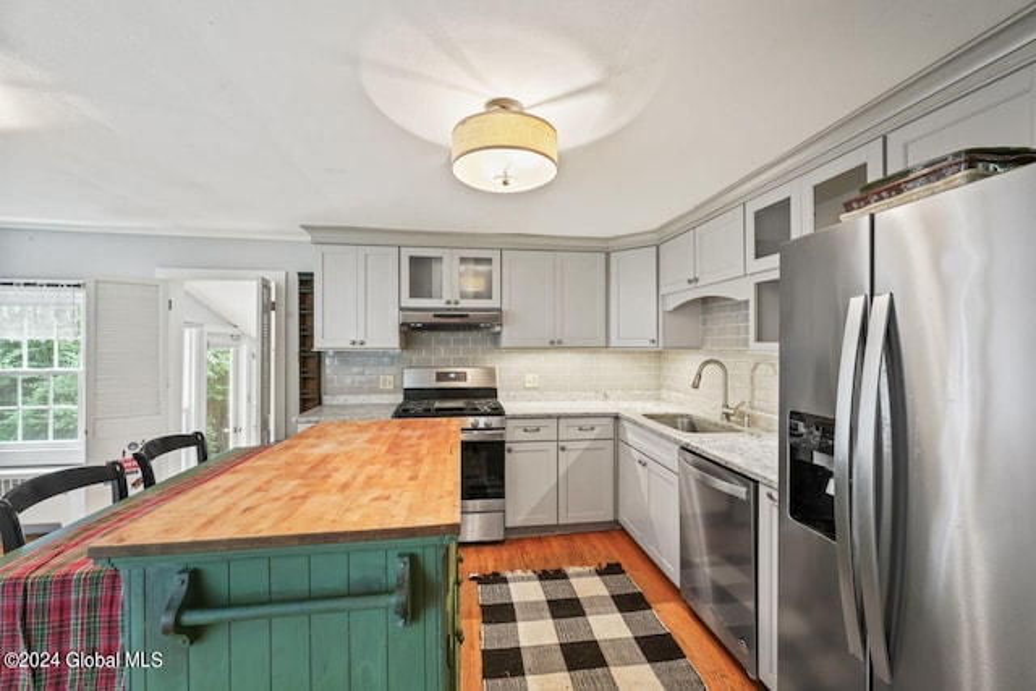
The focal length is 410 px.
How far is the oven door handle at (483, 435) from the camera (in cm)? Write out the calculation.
Edges: (461, 435), (504, 435)
Real size ≈ 32.2 cm
Apparent size = 504 - 461 = 43 px
Distance = focal length · real size / apparent size = 410 · 32.2 / 43 = 307.0 cm
